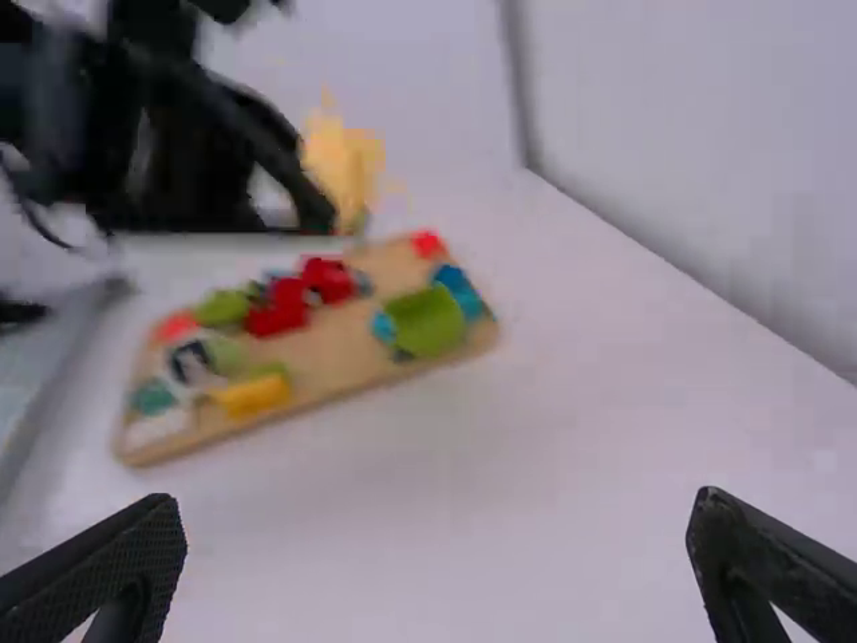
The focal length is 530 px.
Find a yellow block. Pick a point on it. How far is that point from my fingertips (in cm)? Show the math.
Where the fingertips would meet: at (434, 520), depth ≈ 9.5 cm
Yellow block: at (243, 401), depth ≈ 47.3 cm
Forward = object depth - fingertip depth = 47.3 - 9.5 = 37.8 cm
Right of the fingertips ≈ -16.9 cm
Down from the fingertips ≈ 3.1 cm
Total distance = √(forward² + right² + down²) = √(37.8² + (-16.9)² + 3.1²) = 41.5 cm
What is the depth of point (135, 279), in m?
0.820
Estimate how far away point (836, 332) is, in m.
0.404
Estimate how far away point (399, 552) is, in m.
0.344
